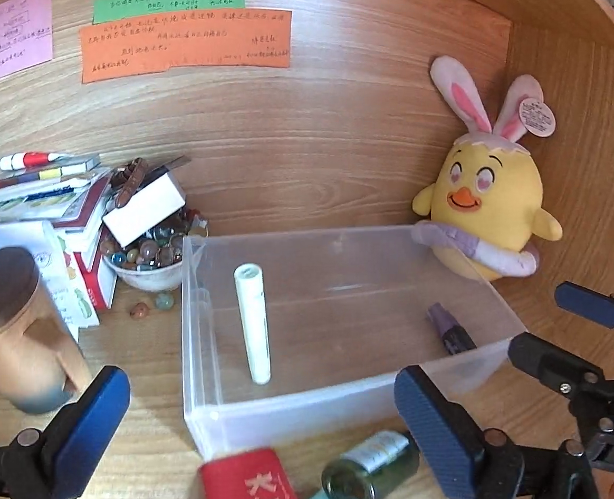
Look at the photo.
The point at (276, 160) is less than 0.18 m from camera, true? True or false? False
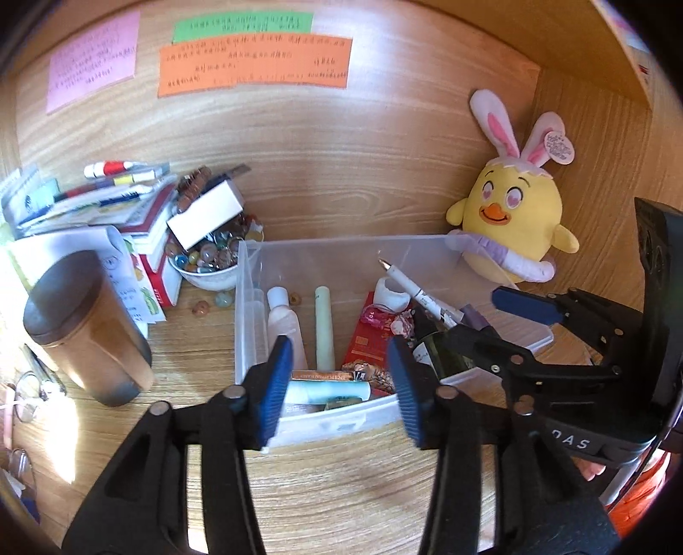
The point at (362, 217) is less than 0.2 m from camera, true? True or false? False
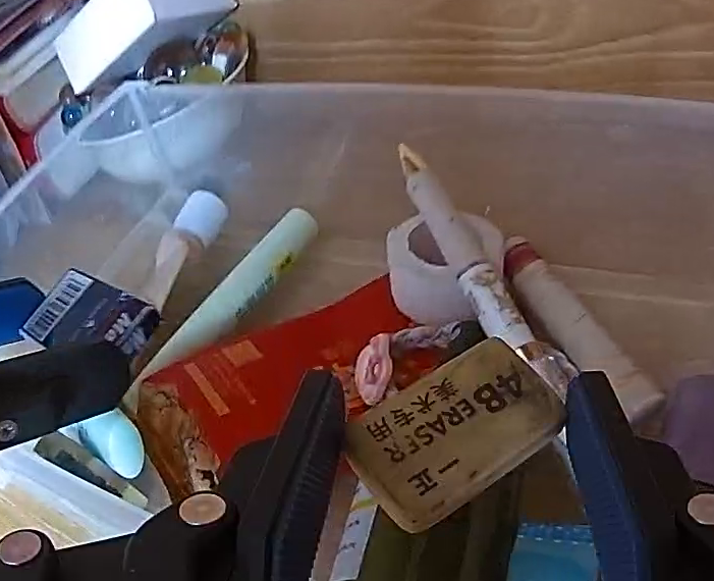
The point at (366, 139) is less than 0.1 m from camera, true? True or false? False
